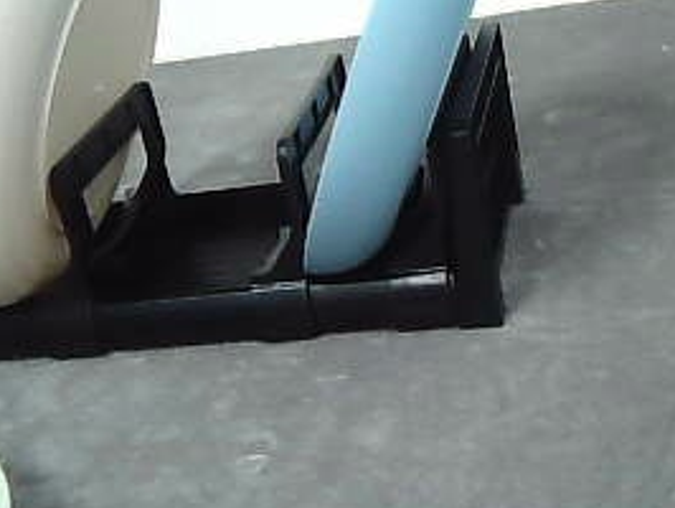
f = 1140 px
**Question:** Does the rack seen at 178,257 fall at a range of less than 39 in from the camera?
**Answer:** Yep.

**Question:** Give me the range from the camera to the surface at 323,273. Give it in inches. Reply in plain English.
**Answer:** From the viewpoint of this photo, the surface at 323,273 is 17.0 in away.

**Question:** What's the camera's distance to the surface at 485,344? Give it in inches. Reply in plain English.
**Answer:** The range from the camera to the surface at 485,344 is 16.2 in.

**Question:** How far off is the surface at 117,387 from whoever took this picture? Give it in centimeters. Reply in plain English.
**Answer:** The surface at 117,387 is at a depth of 44.0 cm.

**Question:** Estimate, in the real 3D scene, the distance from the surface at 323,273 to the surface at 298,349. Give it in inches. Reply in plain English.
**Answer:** Taking depth into account, the surface at 323,273 and the surface at 298,349 are 1.2 in apart.

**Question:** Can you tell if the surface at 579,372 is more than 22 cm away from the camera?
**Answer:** Yep.

